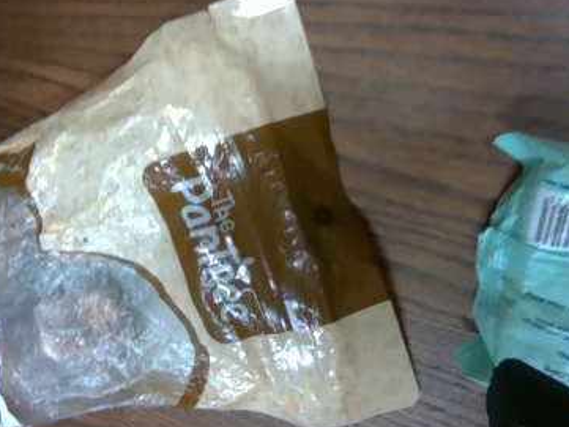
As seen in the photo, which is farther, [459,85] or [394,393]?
[394,393]

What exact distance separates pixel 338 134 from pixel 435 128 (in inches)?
1.22

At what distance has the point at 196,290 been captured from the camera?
0.180 meters

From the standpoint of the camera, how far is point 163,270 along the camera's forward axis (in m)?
0.181

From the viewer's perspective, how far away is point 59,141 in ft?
0.571

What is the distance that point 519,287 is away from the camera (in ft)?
0.484

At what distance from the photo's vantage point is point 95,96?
6.87 inches

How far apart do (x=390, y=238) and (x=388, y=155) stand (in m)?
0.029

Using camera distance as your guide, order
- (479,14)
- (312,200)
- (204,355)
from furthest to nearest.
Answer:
(204,355) → (312,200) → (479,14)

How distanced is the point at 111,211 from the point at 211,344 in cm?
6.0

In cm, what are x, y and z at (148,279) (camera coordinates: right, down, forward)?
(-4.9, 2.4, 18.5)

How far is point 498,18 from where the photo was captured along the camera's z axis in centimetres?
14.8

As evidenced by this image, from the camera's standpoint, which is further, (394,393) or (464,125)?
(394,393)

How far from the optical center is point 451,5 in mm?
151

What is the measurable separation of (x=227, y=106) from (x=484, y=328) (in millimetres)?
108

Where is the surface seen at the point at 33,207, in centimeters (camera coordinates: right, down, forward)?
(-9.1, -0.2, 18.1)

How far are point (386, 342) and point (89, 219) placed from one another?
11.3 cm

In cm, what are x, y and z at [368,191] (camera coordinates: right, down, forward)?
(2.8, -0.8, 17.4)

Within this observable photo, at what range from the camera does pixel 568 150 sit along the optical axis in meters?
0.135

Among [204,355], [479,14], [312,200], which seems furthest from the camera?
[204,355]

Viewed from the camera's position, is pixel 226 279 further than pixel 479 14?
Yes

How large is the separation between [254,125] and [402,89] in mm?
48

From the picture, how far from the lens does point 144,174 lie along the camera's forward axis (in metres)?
0.169
